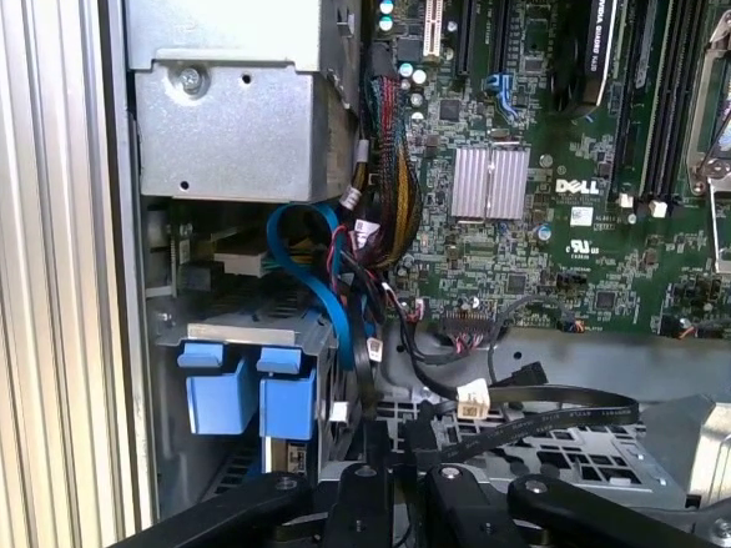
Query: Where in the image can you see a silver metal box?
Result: <232, 97>
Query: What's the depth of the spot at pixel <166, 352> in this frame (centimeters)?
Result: 20.8 cm
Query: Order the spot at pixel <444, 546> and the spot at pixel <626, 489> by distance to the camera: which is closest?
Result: the spot at pixel <444, 546>
